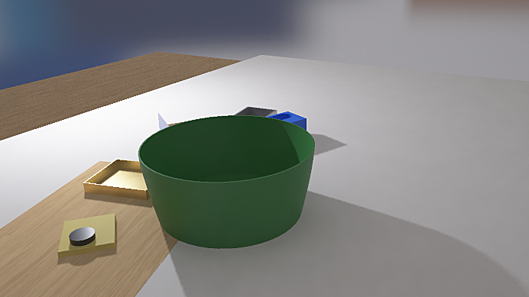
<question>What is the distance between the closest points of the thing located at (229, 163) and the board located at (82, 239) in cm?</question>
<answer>5.7</answer>
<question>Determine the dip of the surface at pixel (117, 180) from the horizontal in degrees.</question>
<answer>0</answer>
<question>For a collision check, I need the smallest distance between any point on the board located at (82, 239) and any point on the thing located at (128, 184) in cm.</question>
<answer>5.9</answer>
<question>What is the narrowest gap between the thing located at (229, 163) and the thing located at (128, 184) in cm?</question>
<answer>2.3</answer>
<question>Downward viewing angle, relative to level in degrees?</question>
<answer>23</answer>
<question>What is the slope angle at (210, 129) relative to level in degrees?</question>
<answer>82</answer>
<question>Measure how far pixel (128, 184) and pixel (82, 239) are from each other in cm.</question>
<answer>18.5</answer>
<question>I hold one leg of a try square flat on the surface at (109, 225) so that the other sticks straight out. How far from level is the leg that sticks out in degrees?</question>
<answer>90</answer>
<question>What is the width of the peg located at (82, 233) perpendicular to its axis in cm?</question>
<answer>3.3</answer>
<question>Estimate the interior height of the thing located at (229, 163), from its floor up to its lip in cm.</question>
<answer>10.0</answer>
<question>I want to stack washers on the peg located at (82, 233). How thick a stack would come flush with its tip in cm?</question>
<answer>0.8</answer>
